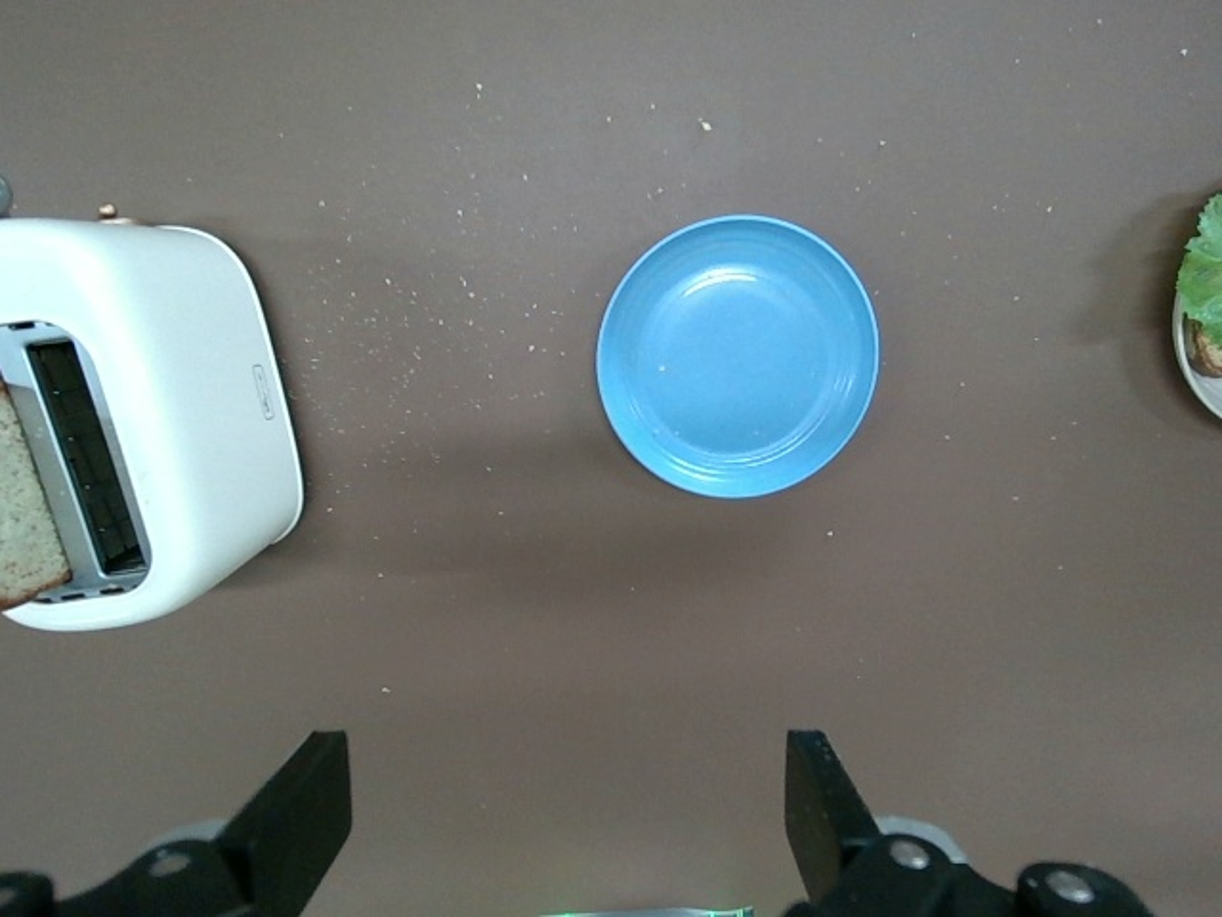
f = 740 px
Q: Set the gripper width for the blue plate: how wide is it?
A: 19.6cm
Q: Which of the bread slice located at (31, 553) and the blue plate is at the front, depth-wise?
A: the bread slice
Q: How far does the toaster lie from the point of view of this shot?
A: 38.1cm
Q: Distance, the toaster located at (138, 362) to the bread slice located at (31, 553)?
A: 11.4cm
